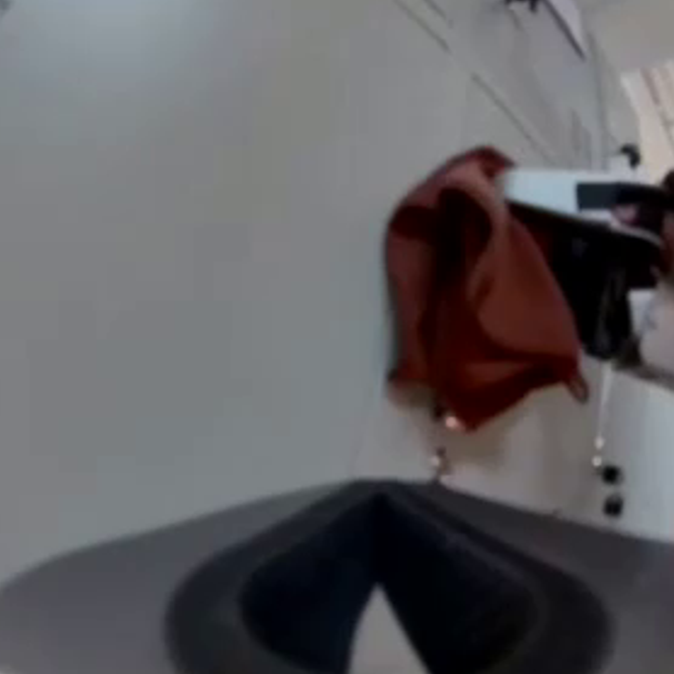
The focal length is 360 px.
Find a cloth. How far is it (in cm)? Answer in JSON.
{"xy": [478, 287], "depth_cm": 15.8}
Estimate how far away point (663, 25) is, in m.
1.024
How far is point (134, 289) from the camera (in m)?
0.113
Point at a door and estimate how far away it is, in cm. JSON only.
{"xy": [76, 241], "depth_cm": 10.1}
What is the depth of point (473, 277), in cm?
16.0
